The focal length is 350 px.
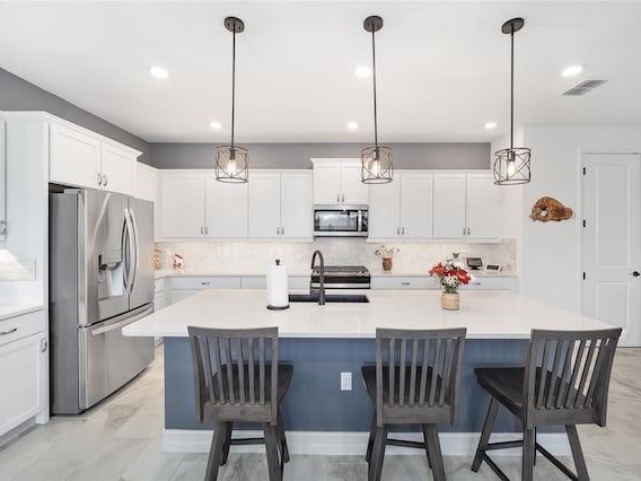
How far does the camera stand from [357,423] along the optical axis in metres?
2.30

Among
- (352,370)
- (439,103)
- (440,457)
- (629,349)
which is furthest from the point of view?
(629,349)

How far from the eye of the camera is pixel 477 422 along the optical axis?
7.52 ft

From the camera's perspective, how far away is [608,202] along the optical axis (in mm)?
4248

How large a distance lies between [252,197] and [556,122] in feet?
12.8

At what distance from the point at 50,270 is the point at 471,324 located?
307 centimetres

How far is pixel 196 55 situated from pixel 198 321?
196 cm

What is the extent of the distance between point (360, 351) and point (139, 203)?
2623 millimetres

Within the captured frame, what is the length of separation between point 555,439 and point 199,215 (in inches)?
176

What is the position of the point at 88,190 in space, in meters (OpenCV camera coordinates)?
(-1.84, -0.40, 2.82)

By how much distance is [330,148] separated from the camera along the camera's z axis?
16.5 feet

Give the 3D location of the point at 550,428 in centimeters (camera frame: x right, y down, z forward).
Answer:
(155, 126, 230)

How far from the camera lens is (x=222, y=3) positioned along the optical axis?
2.05 meters

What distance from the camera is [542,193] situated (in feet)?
13.8

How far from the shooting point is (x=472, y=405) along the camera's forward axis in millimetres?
2292

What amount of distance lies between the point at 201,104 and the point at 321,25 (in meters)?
1.84

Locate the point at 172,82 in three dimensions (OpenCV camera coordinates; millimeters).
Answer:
(-1303, -1386, 3097)

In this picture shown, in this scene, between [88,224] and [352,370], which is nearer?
[352,370]

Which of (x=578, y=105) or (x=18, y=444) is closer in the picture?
(x=18, y=444)

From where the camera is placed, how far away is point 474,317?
2.15 m

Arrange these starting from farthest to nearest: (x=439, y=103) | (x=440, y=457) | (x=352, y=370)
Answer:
(x=439, y=103) > (x=352, y=370) > (x=440, y=457)

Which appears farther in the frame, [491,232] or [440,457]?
[491,232]

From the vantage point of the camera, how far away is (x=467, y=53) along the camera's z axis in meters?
2.54
